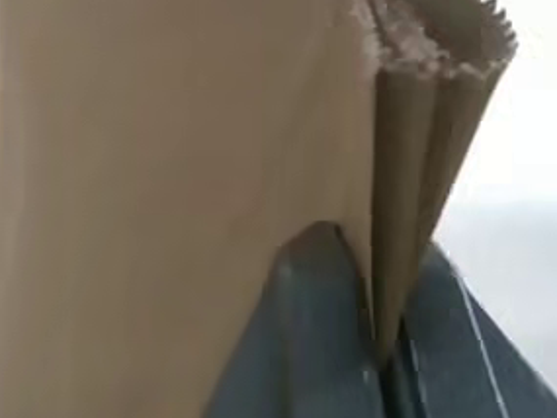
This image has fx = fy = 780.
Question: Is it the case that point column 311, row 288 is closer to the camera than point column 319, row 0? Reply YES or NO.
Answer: YES

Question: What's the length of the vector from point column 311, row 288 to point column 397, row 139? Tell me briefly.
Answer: Estimated: 1.6 centimeters.

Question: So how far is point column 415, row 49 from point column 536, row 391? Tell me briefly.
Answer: ~3.3 centimeters

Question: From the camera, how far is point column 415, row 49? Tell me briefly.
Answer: About 7.4 centimeters.

